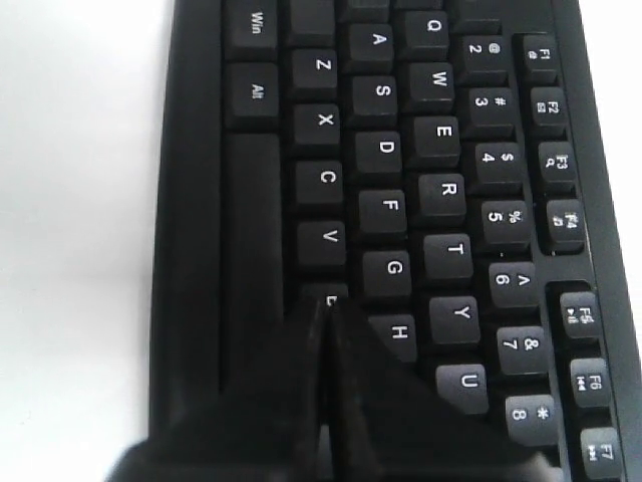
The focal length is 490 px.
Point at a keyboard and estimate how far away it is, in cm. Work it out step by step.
Pixel: (395, 156)
Opposite edges: (156, 240), (618, 240)
Size in the image = 618 − 156 = 462 px
Actual size ≈ 14.4 cm
Depth = focal length × actual size / size in the image = 490 × 14.4 / 462 = 15.3 cm
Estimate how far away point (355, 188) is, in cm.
15.3
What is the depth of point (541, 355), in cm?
14.4
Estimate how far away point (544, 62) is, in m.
0.17
